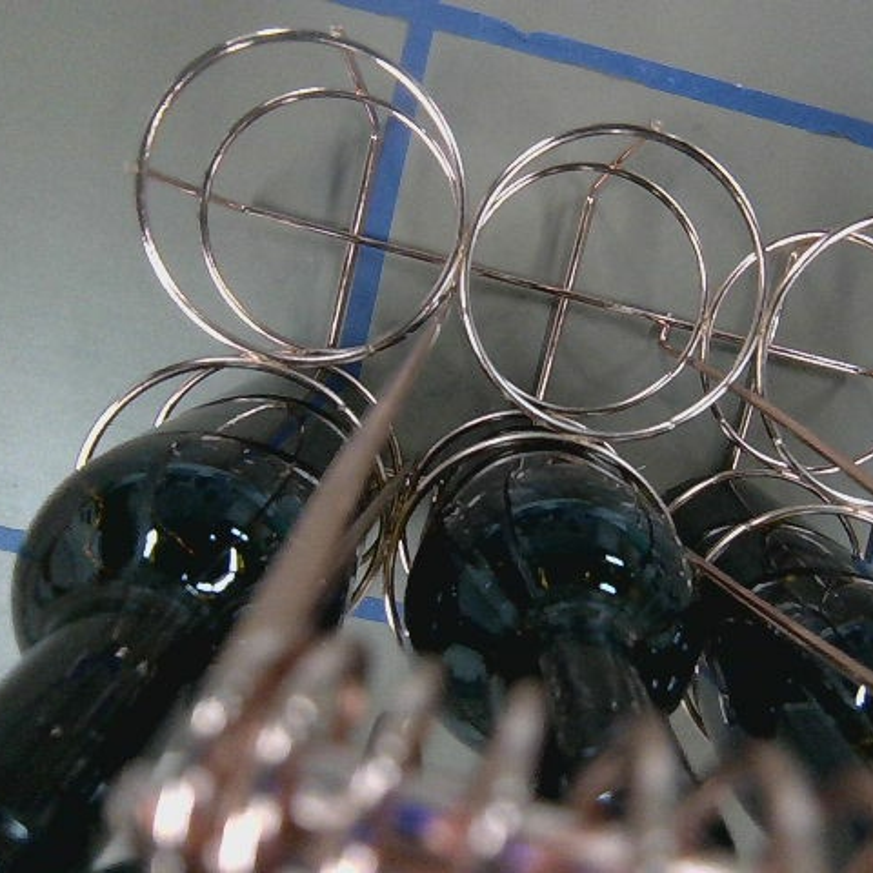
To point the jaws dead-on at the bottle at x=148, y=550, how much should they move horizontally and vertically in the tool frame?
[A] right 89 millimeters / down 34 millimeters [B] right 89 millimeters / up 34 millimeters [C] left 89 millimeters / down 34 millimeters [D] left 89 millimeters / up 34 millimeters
D
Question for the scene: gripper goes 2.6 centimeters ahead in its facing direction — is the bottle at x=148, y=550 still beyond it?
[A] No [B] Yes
A
